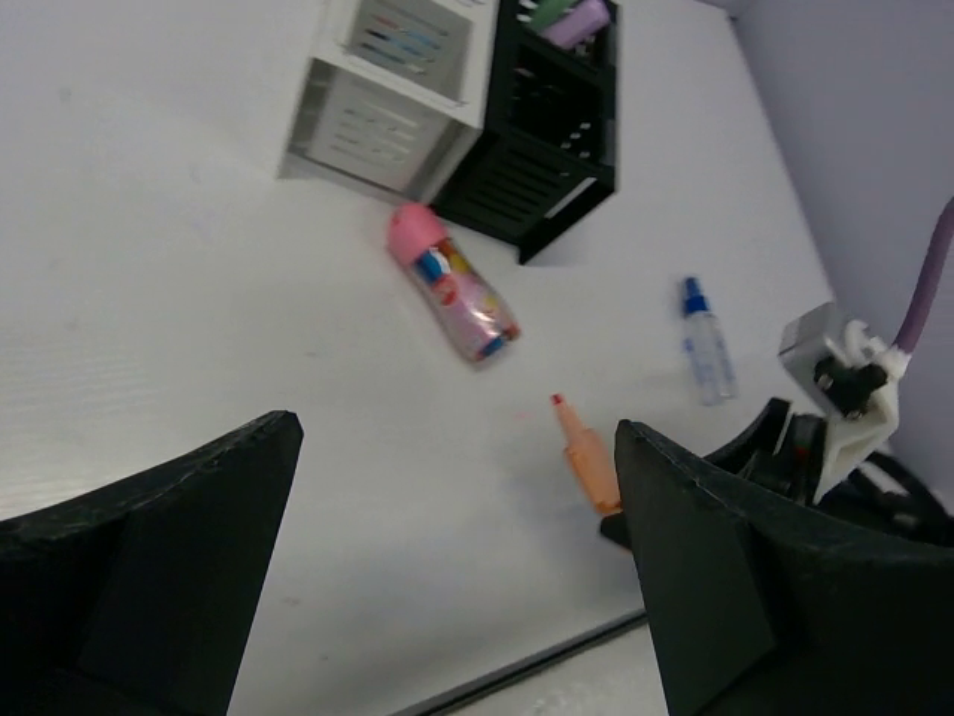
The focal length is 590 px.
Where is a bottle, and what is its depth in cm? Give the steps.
Position in the image: (474, 316)
Edge pixels: (399, 207), (497, 350)
Apparent size = √((497 − 399)² + (350 − 207)²) = 173 px
True size ≈ 12.8 cm
Distance = focal length × true size / apparent size = 590 × 12.8 / 173 = 43.7 cm
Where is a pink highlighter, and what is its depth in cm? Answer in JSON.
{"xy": [588, 21], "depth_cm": 44.6}
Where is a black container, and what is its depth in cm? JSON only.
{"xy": [538, 170], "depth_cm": 40.9}
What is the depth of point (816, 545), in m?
0.069
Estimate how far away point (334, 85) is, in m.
0.343
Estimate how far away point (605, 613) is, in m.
0.458
